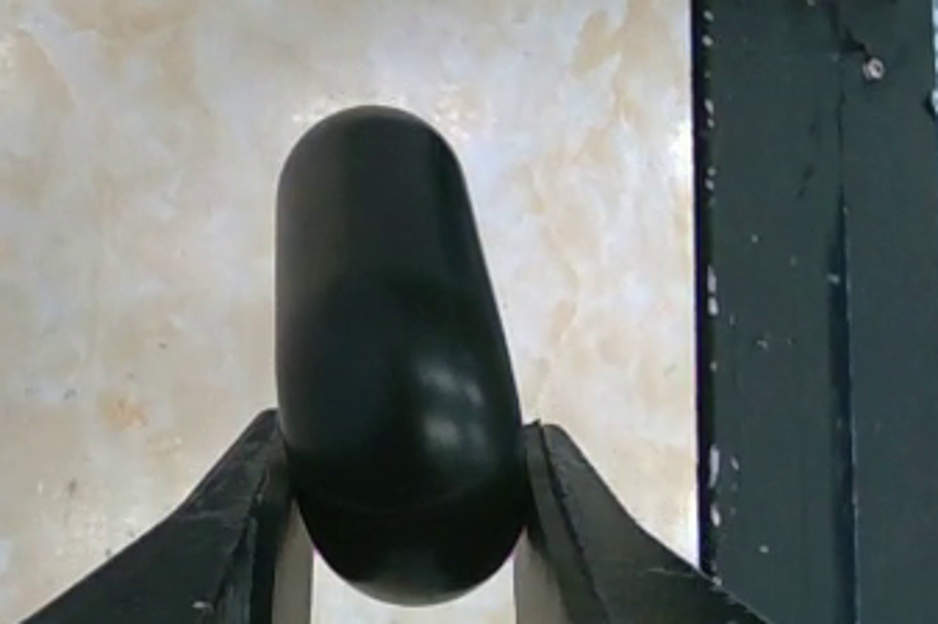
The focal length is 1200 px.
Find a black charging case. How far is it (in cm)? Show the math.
Position in the image: (395, 325)
Edge pixels: (277, 377), (503, 336)
Size in the image = √((503 − 277)² + (377 − 336)²) = 230 px
Physical size ≈ 2.3 cm
Distance = focal length × physical size ÷ size in the image = 1200 × 2.3 ÷ 230 = 12.0 cm
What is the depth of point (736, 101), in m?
0.458
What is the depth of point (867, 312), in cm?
46.9
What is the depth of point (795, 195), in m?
0.465
